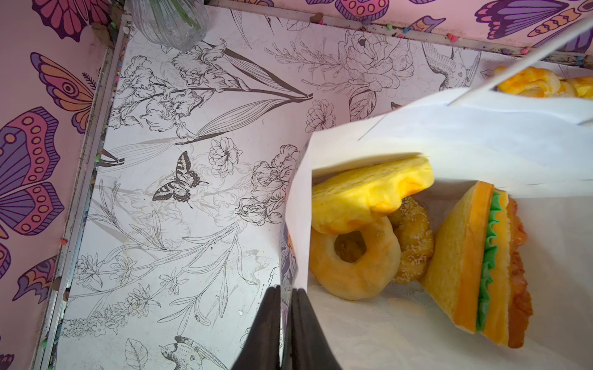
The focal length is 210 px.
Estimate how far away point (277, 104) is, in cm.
36.3
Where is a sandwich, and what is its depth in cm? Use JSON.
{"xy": [474, 281], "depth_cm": 16.8}
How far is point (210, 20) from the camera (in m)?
0.37
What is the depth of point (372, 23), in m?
0.39
